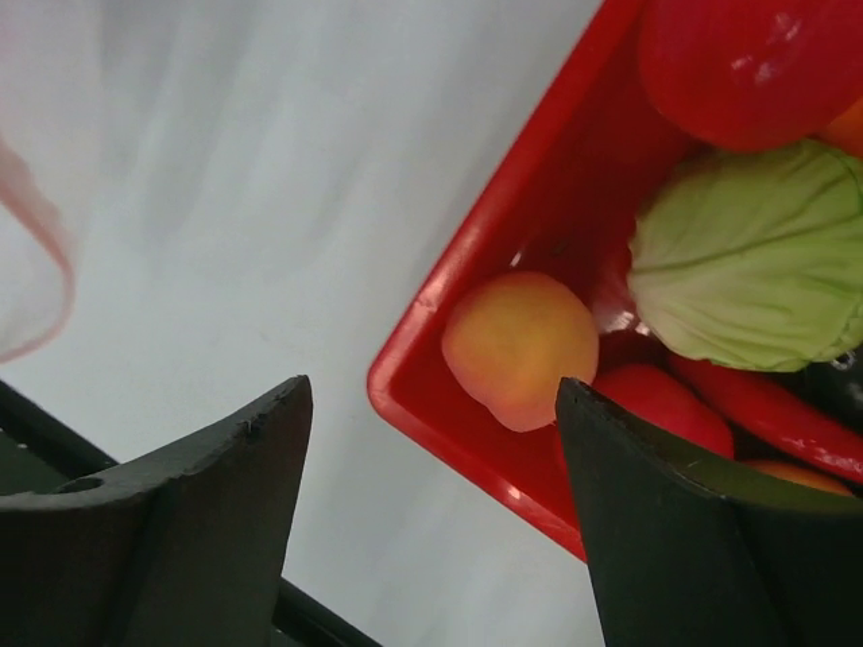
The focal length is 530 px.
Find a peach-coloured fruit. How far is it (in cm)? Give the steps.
Pixel: (519, 333)
Edges: (472, 396), (573, 292)
Span in the image = sqrt((573 - 472)^2 + (396 - 292)^2) = 145 px
True span: about 6.5 cm
Distance = focal length * true span / span in the image = 530 * 6.5 / 145 = 23.8 cm
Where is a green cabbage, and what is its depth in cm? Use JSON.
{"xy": [747, 245], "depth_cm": 18.6}
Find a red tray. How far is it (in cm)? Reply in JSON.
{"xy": [595, 148], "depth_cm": 26.7}
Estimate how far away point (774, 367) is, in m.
0.206
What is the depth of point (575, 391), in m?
0.128
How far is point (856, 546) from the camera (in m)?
0.045
